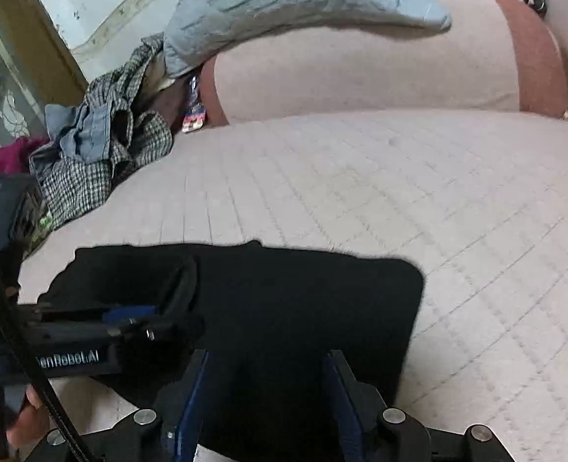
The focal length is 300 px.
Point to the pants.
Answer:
(299, 326)

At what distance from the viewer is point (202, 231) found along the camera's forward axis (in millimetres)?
334

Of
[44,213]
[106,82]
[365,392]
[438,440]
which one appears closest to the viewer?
[438,440]

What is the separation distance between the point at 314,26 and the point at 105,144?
19.44 inches

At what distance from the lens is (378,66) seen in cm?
45.3

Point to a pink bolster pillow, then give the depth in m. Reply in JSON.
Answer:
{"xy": [358, 65], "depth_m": 0.471}

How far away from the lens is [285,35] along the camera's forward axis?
526 mm

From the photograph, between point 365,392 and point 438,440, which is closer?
point 438,440

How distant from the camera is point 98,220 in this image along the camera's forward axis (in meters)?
0.495

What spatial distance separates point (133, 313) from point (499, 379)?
0.233 metres

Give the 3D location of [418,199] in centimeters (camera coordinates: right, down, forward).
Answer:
(12.2, -3.2, 25.6)

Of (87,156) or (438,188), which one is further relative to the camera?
(87,156)

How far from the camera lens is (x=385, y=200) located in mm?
270

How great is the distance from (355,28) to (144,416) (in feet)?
1.926

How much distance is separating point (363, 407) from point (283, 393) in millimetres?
79

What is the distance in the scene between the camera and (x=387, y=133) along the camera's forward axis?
0.377 metres

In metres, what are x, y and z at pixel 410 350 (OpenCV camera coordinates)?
(0.075, 0.067, 0.156)

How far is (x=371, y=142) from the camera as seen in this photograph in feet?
1.202

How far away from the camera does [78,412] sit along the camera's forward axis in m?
0.181
